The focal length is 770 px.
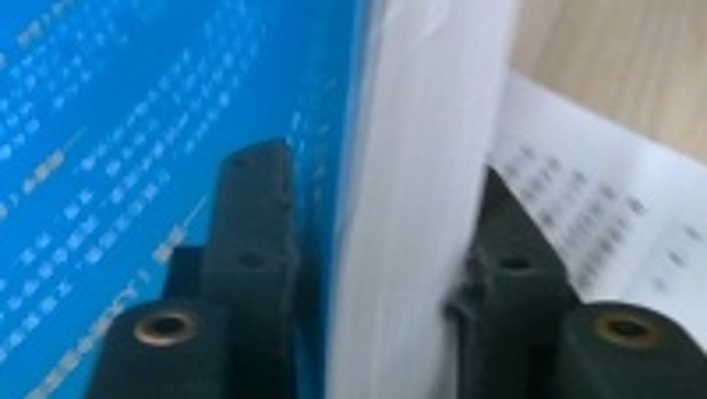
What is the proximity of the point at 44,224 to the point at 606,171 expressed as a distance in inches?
5.89

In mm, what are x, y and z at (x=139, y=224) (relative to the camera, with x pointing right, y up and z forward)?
(-56, -6, 196)

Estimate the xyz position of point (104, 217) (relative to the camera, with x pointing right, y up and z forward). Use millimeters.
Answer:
(-66, -5, 197)

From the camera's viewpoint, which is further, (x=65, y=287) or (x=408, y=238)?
(x=65, y=287)

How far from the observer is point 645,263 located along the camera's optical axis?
20.0cm

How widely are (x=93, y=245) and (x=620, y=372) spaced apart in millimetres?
154

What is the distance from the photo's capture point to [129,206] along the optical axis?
198 mm

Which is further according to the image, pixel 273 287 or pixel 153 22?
pixel 153 22

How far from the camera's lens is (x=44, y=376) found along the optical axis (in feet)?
0.588

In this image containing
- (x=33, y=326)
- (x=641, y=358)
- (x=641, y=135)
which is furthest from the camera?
(x=641, y=135)

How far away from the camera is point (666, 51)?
0.746ft

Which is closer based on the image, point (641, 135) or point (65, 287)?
point (65, 287)

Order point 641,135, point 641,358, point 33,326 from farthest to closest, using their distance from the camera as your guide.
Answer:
1. point 641,135
2. point 33,326
3. point 641,358

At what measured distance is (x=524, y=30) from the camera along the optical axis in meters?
0.230

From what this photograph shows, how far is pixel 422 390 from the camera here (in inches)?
3.60

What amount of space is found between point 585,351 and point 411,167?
27 mm

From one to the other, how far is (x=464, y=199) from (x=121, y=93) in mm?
148

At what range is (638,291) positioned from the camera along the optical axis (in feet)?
0.647

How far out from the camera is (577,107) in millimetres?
219

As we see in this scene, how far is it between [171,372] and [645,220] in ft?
0.545

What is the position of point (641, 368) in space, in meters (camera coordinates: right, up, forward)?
(0.024, -0.014, 0.069)

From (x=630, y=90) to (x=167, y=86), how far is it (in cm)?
13.0

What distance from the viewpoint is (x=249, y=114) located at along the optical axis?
210 millimetres
